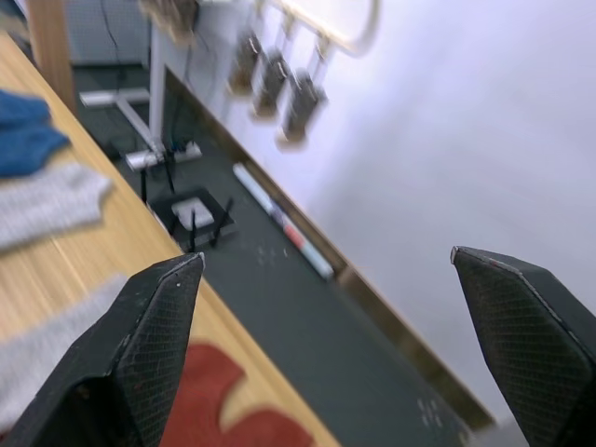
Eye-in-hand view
As far as I can tell, pixel (181,277) is 3.5 inches from the camera.
The scene depth at pixel (190,217) is 45.9 inches.
From the viewpoint of this photo, pixel (240,361) is 12.8 inches away.
Measured from the camera, pixel (217,399) is 11.6 inches away.
The camera sees pixel (289,212) at a depth of 53.5 inches.
The estimated depth of pixel (44,264) from the camera is 13.4 inches.
Seen from the camera, pixel (130,196) lies at a depth of 16.9 inches.
The direct distance between pixel (190,217) and pixel (217,399) works out to 36.7 inches.
